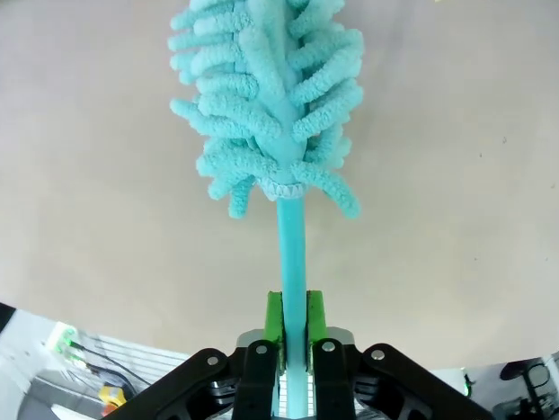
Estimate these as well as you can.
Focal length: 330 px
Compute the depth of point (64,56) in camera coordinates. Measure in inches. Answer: 8.1 inches
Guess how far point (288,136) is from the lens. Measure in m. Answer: 0.102 metres
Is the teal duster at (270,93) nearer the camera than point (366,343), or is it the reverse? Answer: The teal duster at (270,93)
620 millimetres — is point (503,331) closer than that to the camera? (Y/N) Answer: Y
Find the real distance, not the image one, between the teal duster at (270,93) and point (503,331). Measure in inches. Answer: 15.6 inches
